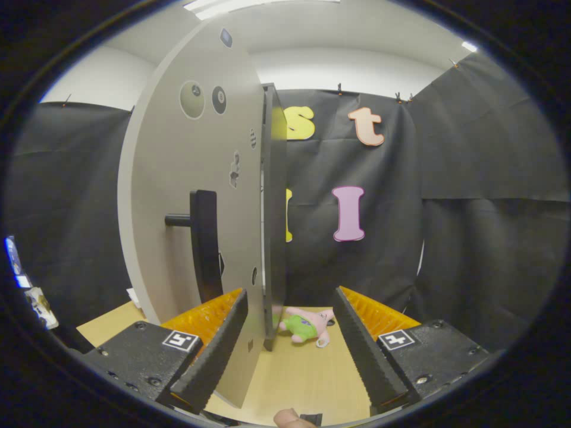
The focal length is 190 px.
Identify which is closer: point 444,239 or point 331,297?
point 444,239

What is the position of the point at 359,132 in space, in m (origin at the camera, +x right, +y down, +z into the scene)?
(0.381, -0.486, 0.878)

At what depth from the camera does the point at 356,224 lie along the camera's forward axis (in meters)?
0.897

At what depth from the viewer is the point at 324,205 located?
0.925 meters

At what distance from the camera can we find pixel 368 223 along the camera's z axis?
0.888 m

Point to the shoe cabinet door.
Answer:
[179, 196]

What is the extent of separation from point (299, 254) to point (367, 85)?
3.985 feet

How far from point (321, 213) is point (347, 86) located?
890mm

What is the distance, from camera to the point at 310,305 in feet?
3.122

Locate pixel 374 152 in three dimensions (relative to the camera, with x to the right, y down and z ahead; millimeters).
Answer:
(448, -362, 870)

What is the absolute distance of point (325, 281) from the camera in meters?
0.929

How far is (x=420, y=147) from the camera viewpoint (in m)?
0.805

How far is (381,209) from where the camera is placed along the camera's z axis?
87.6 centimetres

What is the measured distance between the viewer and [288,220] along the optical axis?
3.145 ft

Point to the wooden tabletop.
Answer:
(298, 380)

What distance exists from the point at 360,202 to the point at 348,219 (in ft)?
0.364

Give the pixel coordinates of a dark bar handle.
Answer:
[206,244]

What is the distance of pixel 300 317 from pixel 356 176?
0.750 metres
